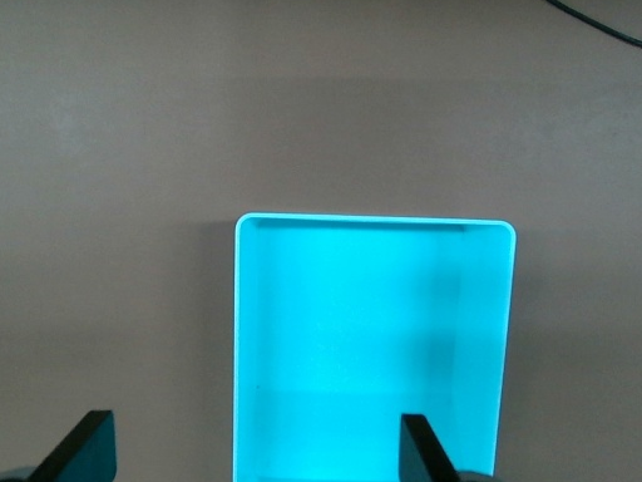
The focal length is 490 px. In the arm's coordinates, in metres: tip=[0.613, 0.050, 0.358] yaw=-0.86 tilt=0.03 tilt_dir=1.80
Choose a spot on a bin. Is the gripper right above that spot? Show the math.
Bin: at (373, 359)
Going straight down, the gripper lands at: (288, 267)
Gap right in the image ~ 0.091 m
Gap up in the image ~ -0.102 m
Image right, in the arm's axes = (cos(yaw), sin(yaw)) = (cos(-0.86), sin(-0.86)) = (0.652, -0.758)
Image up, in the arm's axes = (-sin(yaw), cos(yaw)) = (0.758, 0.652)
Move = gap right * image right + gap up * image up = 0.091 * (0.652, -0.758) + (-0.102) * (0.758, 0.652) = (-0.018, -0.135) m
Goal = tip + move = (0.613, 0.050) + (-0.018, -0.135) = (0.595, -0.085) m
Distance to move = sqrt((-0.018)**2 + (-0.135)**2) = 0.136 m
Lined up (within 0.02 m)? 0.136 >= 0.02, so no
